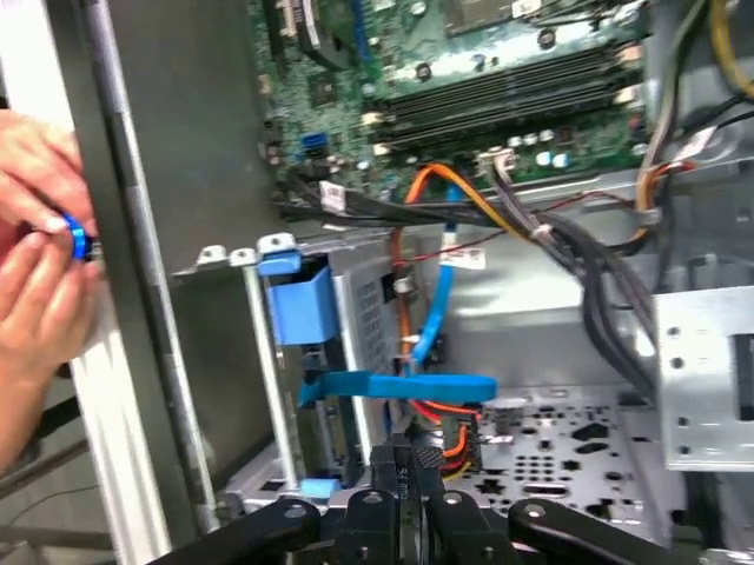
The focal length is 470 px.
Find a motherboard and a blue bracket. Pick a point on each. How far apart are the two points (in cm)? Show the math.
Motherboard: pixel (378, 88), depth ≈ 31.4 cm
Blue bracket: pixel (456, 389), depth ≈ 18.4 cm
Offset in the image plane ≈ 17.7 cm
Depth offset = 31.4 − 18.4 = 13.0 cm
Total distance = √(offset in the image plane² + depth offset²) = √(17.7² + 13.0²) = 22.0 cm
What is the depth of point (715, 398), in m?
0.148
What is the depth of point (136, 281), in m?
0.207
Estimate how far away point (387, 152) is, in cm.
30.2
